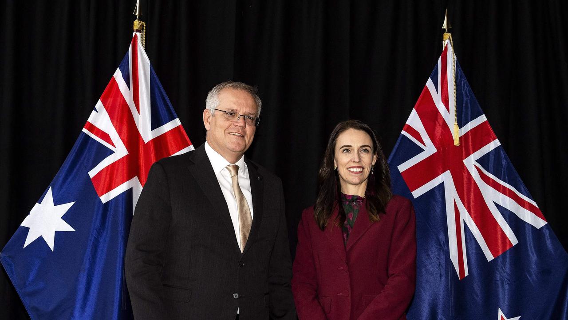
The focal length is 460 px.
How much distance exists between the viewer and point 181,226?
2.04 meters

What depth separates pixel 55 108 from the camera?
10.5 ft

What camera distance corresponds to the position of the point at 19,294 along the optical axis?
2.53 metres

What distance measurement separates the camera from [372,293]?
2205mm

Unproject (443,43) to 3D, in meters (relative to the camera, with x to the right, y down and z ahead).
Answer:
(1.16, -0.85, 3.35)

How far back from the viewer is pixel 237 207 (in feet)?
7.18

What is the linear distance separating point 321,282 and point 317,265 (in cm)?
9

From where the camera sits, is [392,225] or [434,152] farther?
[434,152]

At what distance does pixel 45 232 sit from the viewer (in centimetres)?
260

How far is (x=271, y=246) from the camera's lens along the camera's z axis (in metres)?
2.27

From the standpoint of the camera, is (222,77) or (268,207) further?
(222,77)

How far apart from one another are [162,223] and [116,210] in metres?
0.85

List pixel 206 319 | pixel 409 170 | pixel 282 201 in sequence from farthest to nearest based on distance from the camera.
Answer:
pixel 409 170 → pixel 282 201 → pixel 206 319

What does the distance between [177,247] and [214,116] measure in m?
0.67

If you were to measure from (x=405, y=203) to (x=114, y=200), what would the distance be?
1.67 meters

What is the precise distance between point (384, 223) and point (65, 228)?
1797 millimetres

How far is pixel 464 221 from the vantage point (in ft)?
9.80

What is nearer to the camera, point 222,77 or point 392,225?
point 392,225

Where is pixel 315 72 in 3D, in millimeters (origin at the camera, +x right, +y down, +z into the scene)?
(228, -639, 3336)

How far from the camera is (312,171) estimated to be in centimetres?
330

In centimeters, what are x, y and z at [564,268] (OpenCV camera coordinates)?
(177, 68, 288)

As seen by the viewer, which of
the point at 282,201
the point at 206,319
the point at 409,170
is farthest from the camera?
the point at 409,170

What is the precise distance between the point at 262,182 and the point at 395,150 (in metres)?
1.10
